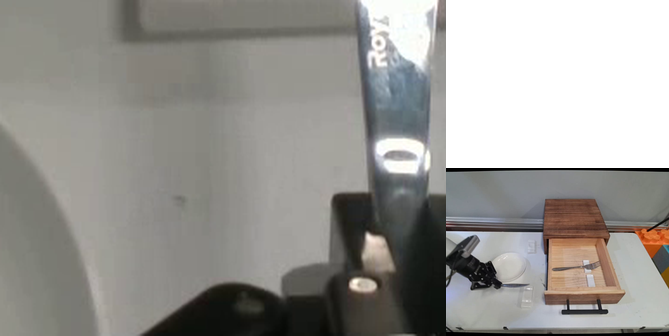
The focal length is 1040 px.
[request] Depth-wise, the spot at pixel column 258, row 198 or the spot at pixel column 420, row 7: which comes first?
[reply] The spot at pixel column 420, row 7.
[request] How far is the spot at pixel column 383, row 149 from where the picture was taken?
[reply] 17.6 cm.
[request] What is the distance between the camera and the spot at pixel column 51, row 125?
[reply] 29.6 cm.
